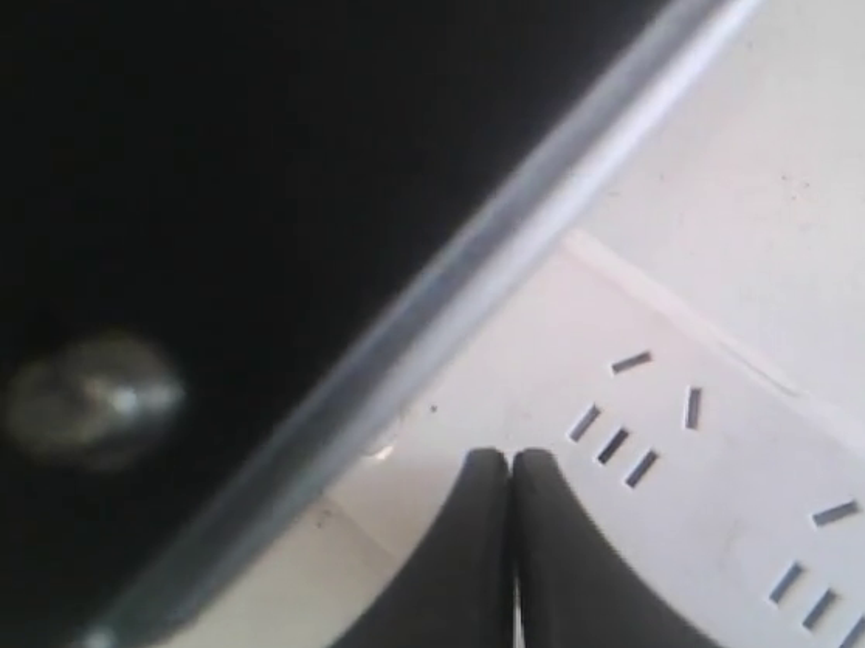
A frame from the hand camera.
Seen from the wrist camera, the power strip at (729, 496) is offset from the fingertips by 0.050 metres to the right.
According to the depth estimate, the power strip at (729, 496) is 0.159 metres from the camera.
